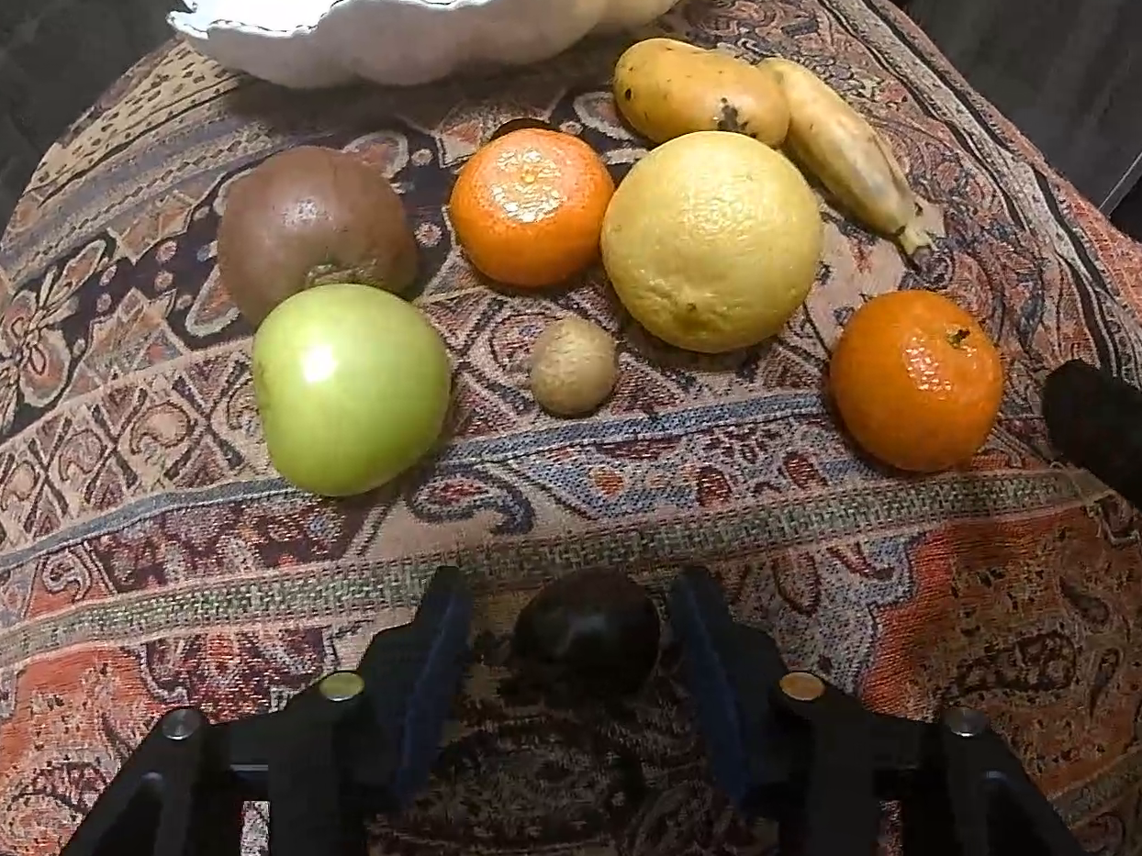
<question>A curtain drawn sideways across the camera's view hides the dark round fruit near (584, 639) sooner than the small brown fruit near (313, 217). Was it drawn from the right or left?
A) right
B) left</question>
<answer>A)</answer>
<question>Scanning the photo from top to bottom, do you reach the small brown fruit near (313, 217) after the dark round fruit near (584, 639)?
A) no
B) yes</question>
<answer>A)</answer>
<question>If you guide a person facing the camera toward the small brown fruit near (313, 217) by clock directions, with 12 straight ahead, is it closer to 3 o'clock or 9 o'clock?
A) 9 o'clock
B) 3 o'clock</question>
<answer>B)</answer>
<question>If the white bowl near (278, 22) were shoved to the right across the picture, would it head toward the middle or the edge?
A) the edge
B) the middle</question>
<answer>B)</answer>
